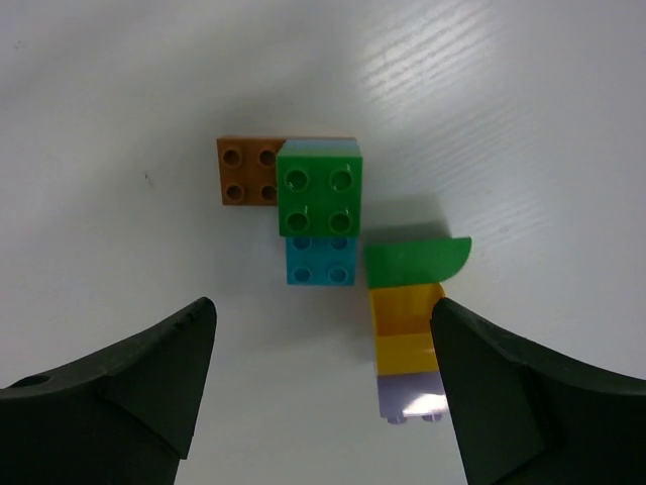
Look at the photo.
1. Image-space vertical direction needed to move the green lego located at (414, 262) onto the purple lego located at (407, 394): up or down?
down
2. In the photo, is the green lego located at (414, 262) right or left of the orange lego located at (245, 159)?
right
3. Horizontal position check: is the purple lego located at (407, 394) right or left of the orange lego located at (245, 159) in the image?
right
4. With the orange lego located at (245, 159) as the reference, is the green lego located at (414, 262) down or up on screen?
down
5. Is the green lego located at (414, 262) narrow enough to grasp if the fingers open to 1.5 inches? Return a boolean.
true
